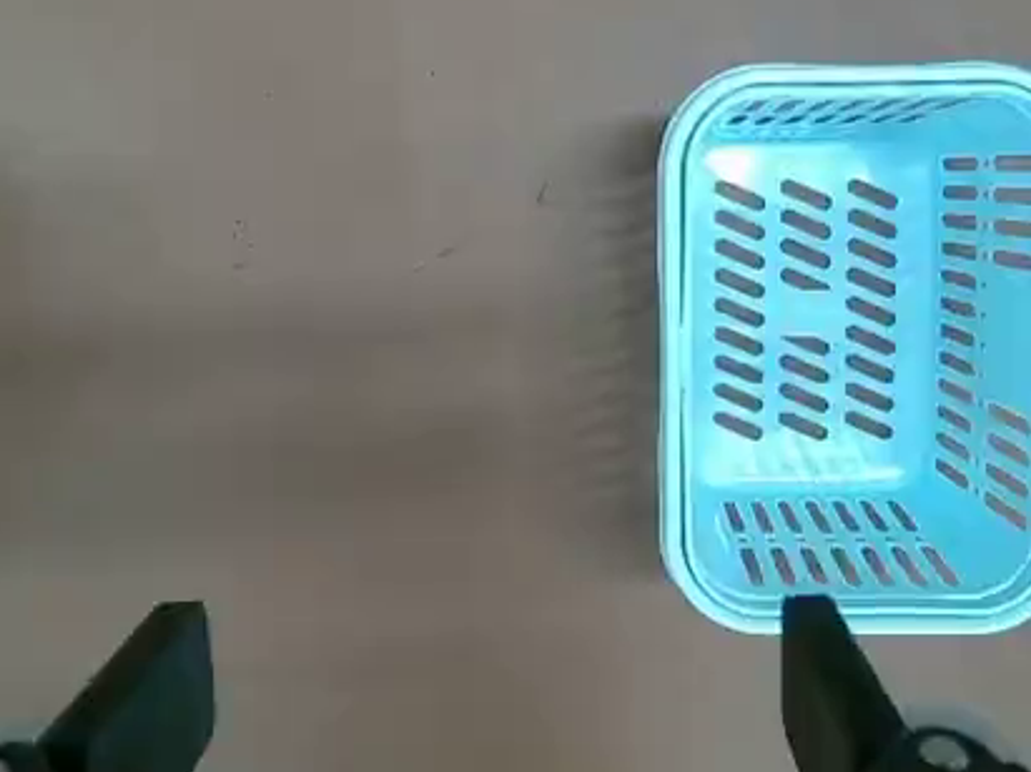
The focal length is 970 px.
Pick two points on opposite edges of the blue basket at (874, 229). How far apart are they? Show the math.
Real span ~ 27.2 cm
Edge pixels: (875, 68), (875, 630)
Span in the image = 630 - 68 = 562 px
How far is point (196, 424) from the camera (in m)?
0.63
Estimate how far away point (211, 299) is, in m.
0.62
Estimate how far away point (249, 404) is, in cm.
62.5
